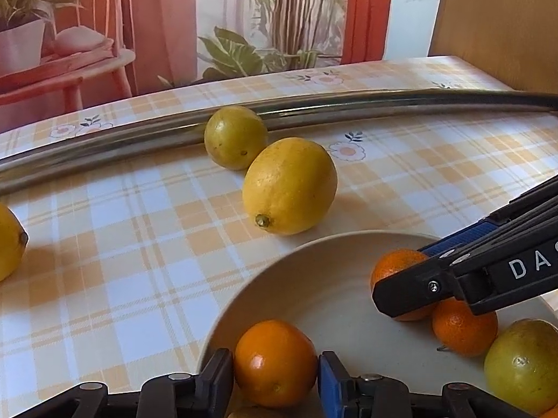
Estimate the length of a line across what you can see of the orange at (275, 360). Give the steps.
Real span ≈ 3.3 cm
Endpoints: (275, 319), (275, 407)
Apparent span = 407 - 319 = 88 px
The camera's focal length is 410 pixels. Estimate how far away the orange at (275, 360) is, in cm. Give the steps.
Distance = focal length · real span / apparent span = 410 · 3.3 / 88 = 15.4 cm
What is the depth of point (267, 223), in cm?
22.5
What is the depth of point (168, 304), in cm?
21.3
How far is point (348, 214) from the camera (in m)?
0.27
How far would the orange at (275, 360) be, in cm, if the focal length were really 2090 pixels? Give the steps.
Distance = focal length · real span / apparent span = 2090 · 3.3 / 88 = 78.4 cm
